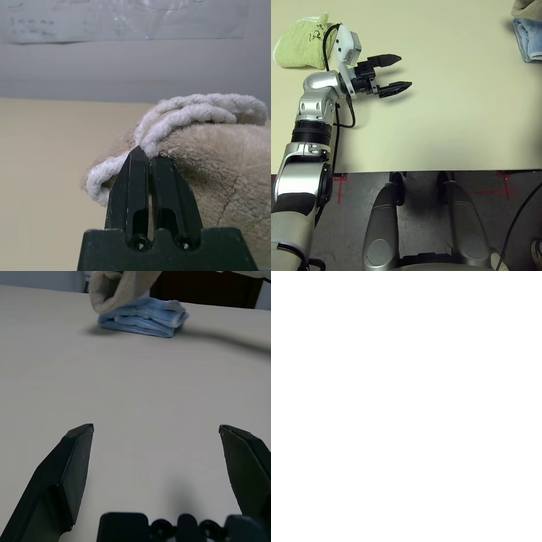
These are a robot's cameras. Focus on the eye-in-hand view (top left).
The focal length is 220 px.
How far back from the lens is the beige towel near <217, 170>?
It's 4.5 inches away.
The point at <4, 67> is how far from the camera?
It's 45.3 inches away.
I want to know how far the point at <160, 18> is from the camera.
I'd say 36.4 inches.
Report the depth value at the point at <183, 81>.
It's roughly 39.6 inches from the lens.
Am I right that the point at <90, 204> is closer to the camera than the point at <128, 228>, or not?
No
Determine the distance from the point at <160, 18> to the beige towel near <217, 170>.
approx 37.6 inches
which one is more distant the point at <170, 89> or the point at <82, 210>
Probably the point at <170, 89>.
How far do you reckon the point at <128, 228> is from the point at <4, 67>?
They're about 53.0 inches apart.
